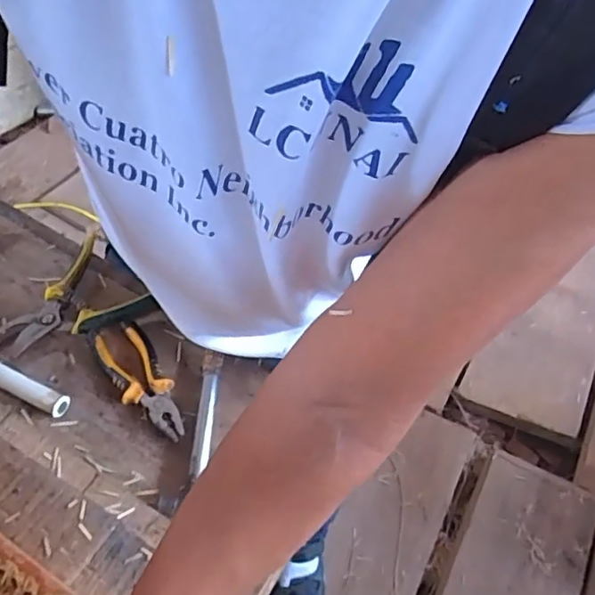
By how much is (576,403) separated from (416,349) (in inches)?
53.91

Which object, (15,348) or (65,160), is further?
(65,160)

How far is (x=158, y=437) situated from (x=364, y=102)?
482 mm

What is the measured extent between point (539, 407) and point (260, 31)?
4.799 feet

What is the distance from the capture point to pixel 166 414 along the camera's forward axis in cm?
61.0

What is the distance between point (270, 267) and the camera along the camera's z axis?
13.68 inches

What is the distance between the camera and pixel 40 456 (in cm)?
55.6

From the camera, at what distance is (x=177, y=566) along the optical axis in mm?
336

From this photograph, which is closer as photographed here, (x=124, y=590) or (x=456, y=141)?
(x=456, y=141)

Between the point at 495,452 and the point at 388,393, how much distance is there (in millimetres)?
1205

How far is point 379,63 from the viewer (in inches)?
8.16

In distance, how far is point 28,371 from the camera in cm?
64.0

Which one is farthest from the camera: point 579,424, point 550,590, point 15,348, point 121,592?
point 579,424

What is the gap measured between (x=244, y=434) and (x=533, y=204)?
0.718 ft

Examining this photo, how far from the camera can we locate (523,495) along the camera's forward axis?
131.3 cm

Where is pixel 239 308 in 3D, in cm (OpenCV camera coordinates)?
(-4.1, 0.8, 40.3)

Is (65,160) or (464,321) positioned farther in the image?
(65,160)

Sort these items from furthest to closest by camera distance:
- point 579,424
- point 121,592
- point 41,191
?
point 41,191, point 579,424, point 121,592

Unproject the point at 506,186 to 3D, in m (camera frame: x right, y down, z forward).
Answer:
(0.080, -0.042, 0.220)

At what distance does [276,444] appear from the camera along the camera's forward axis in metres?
0.329

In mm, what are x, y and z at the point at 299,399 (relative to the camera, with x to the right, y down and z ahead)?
(1, 58, 325)

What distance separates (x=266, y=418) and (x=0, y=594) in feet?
0.835

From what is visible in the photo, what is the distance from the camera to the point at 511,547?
1.241m
